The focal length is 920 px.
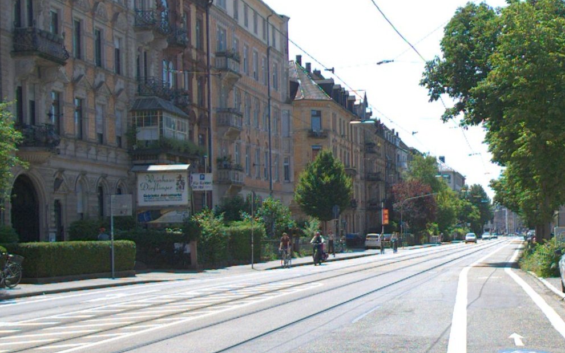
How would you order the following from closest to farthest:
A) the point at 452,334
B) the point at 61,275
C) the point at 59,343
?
the point at 452,334
the point at 59,343
the point at 61,275

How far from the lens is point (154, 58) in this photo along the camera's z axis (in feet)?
181

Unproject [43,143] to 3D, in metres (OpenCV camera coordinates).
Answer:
(-10.51, -1.36, 42.50)

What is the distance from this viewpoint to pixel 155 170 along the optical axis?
44.1 metres

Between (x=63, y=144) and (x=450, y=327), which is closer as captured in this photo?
(x=450, y=327)

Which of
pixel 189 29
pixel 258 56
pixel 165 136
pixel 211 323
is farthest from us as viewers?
pixel 258 56

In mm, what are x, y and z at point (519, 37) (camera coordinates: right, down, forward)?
(9417, -5288, 36216)

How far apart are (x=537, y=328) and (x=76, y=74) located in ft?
116

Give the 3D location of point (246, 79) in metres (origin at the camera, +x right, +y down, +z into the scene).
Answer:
(-2.74, -7.17, 73.13)

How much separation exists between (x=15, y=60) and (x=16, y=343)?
27193mm

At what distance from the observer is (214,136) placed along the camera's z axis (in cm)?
6459

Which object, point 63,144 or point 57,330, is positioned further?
point 63,144

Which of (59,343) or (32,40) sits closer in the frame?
(59,343)

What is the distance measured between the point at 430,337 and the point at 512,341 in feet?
4.01

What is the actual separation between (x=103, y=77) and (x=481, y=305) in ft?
112

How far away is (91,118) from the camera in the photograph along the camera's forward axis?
47478mm

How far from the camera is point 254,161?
7413 centimetres

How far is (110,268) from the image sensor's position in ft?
118

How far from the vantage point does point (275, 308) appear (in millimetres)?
19708

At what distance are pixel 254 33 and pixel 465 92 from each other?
3307cm

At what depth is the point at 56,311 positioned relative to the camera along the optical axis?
71.0ft

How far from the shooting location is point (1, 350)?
14.2 meters

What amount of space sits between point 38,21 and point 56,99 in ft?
12.6
